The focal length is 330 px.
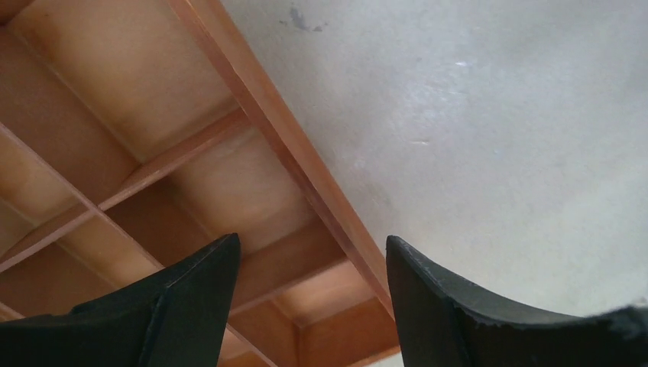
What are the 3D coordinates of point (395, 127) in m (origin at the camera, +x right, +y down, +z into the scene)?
(0.038, -0.032, 0.186)

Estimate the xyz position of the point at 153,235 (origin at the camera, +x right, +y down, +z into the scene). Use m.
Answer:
(-0.090, 0.026, 0.168)

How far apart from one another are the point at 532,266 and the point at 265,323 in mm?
201

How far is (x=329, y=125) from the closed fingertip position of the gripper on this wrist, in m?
0.067

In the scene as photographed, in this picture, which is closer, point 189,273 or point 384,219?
point 189,273

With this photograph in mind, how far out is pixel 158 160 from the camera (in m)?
0.168

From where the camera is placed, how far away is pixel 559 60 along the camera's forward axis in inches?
6.82

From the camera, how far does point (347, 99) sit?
0.576 ft

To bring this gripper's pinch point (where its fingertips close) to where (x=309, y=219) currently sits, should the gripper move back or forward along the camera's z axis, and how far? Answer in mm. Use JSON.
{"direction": "forward", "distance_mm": 60}

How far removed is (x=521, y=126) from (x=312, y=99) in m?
0.123

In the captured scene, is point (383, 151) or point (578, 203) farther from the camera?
point (578, 203)

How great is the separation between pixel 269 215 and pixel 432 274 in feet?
0.424

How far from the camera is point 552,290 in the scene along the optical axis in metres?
0.264

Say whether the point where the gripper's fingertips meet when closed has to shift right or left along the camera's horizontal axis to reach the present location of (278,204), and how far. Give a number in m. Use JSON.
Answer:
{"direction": "left", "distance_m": 0.023}

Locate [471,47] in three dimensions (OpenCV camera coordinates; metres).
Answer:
(0.073, -0.070, 0.167)

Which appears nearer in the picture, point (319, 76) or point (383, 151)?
point (319, 76)

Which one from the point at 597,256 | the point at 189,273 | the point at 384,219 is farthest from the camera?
the point at 597,256

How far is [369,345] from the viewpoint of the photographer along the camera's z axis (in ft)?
0.713

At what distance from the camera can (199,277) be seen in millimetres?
99

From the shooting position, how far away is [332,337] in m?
0.238

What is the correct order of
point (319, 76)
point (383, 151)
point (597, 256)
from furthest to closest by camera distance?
1. point (597, 256)
2. point (383, 151)
3. point (319, 76)

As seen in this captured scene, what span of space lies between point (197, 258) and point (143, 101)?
4.08 inches

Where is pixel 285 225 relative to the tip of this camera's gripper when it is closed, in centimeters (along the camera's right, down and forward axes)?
(-2.0, 0.1, 6.1)

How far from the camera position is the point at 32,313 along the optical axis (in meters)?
0.178

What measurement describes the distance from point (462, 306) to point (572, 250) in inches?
9.12

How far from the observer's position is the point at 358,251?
16.6 centimetres
